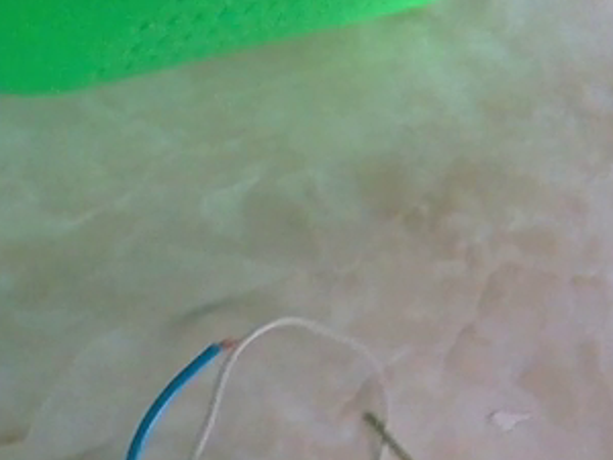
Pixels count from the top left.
The distance between the lens and the spot at (x=493, y=407) is 23.3cm.
The distance between the lens and the spot at (x=9, y=446) is 16.6cm.
The distance between the lens and the spot at (x=115, y=217) is 20.1cm.
The distance between the lens and the spot at (x=248, y=422) is 19.3cm.
The distance between the lens and the spot at (x=497, y=414) is 23.2cm.
The distance between the lens and the spot at (x=101, y=432) is 17.6cm.
The range from the camera to the spot at (x=405, y=307) is 23.3cm.
The distance of the spot at (x=248, y=422) from the spot at (x=493, y=407) is about 8.0cm.
